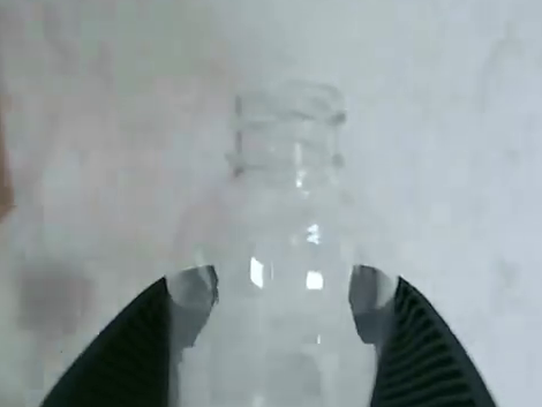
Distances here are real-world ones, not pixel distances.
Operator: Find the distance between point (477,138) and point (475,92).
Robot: 15 millimeters
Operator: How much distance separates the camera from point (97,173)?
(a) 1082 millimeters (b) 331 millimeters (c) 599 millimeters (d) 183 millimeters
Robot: (d)
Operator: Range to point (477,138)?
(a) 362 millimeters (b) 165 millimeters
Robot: (b)
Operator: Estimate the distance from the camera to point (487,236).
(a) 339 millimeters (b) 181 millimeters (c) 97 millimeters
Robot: (b)
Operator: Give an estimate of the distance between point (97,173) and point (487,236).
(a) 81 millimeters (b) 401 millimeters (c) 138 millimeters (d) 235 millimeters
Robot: (c)
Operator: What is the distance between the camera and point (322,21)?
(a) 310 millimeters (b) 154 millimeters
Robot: (b)
